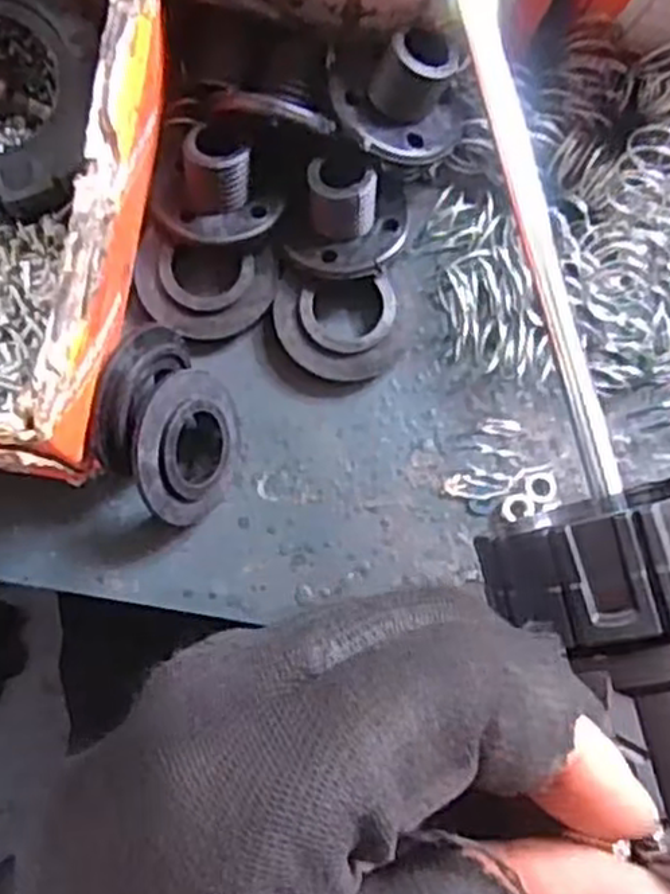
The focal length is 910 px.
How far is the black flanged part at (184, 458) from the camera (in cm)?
27.7
